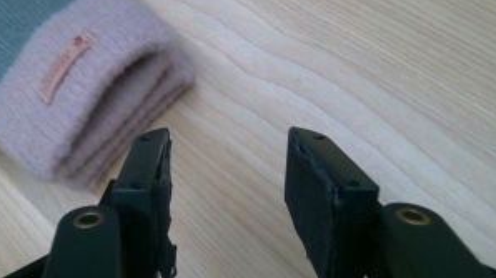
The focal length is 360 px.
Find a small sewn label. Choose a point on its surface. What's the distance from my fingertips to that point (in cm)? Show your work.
Where the fingertips would meet: at (227, 152), depth ~ 11.2 cm
Small sewn label: at (84, 42), depth ~ 14.3 cm
Ahead = object depth - fingertip depth = 14.3 - 11.2 = 3.1 cm
Right of the fingertips ~ -5.4 cm
Down from the fingertips ~ -4.2 cm
Total distance = sqrt(ahead**2 + right**2 + down**2) = sqrt(3.1**2 + (-5.4)**2 + (-4.2)**2) = 7.5 cm
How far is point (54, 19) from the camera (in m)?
0.151
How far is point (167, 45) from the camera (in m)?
0.152
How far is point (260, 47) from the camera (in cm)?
17.6
